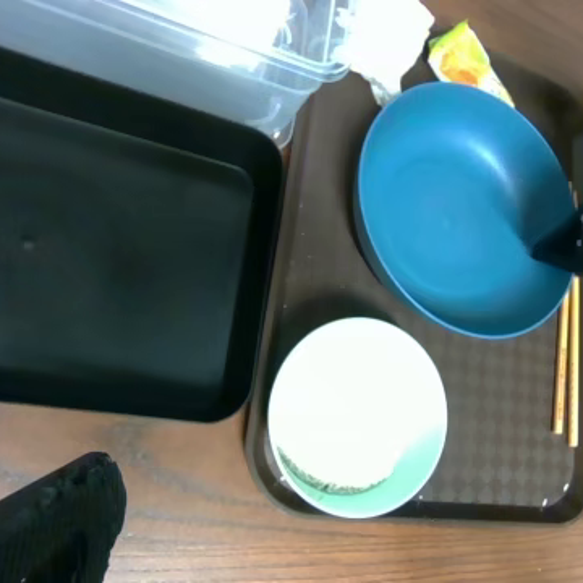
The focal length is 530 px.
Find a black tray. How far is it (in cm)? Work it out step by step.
Position in the image: (63, 204)
Endpoints: (32, 402), (65, 72)
Size in pixels = sqrt((65 - 32)^2 + (402 - 72)^2) = 332 px
Physical size ≈ 18.9 cm
Distance from the camera = focal length * physical size / size in pixels = 530 * 18.9 / 332 = 30.2 cm
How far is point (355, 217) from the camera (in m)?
0.368
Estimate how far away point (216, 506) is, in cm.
31.8
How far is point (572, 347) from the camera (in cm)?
46.6
